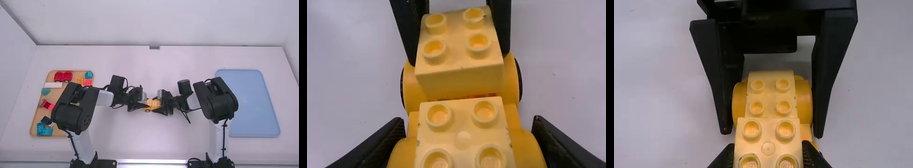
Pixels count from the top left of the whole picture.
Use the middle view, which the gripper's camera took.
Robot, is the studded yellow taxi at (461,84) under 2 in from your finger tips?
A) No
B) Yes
B
